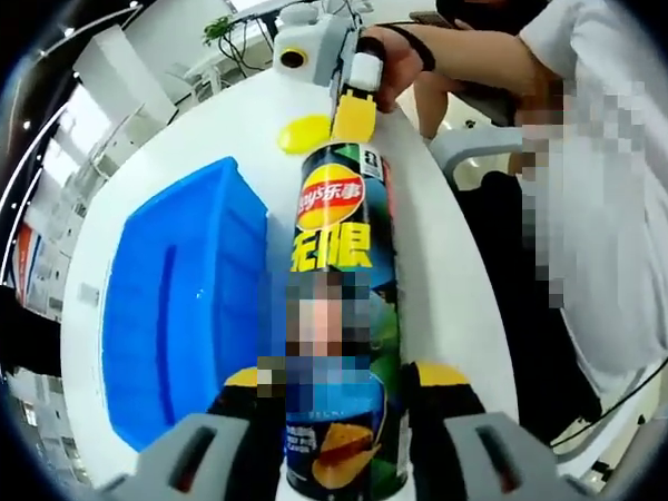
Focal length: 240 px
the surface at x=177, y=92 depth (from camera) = 2750mm.
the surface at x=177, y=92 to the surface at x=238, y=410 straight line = 4818mm.
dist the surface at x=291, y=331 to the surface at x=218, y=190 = 111mm.
